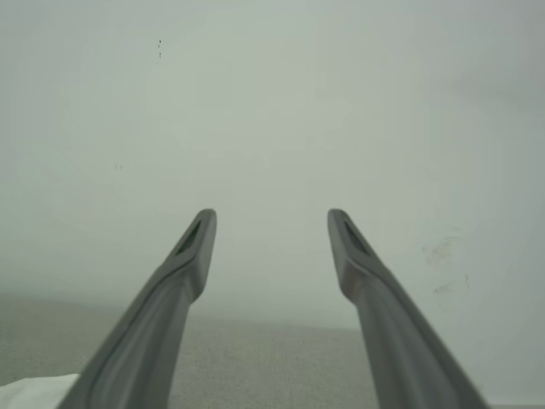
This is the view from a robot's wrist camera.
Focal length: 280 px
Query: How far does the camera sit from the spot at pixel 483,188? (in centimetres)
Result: Looks like 60.6 centimeters.
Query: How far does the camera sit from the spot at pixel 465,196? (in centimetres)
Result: Looks like 61.0 centimeters.
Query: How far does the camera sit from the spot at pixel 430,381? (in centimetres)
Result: Looks like 5.4 centimeters.
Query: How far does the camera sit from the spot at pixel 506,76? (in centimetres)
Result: Looks like 57.0 centimeters.
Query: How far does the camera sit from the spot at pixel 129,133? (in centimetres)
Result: Looks like 60.9 centimeters.
